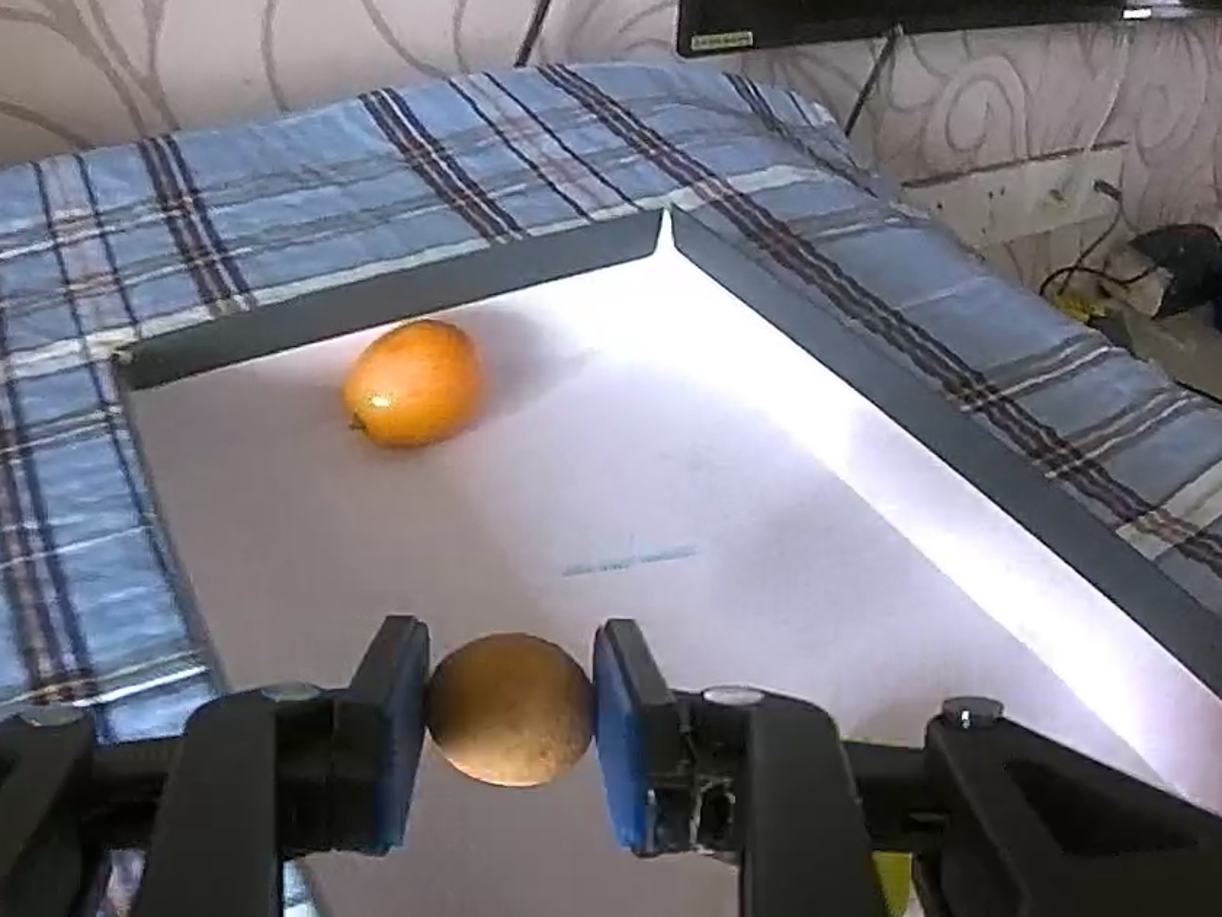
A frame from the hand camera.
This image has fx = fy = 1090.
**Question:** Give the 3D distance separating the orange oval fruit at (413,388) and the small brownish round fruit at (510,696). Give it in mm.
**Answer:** 153 mm

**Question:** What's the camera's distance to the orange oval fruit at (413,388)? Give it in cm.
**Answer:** Roughly 27.8 cm from the viewpoint.

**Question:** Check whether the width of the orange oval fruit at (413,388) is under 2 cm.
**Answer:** no

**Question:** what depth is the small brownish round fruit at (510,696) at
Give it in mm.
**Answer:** 132 mm from the camera.

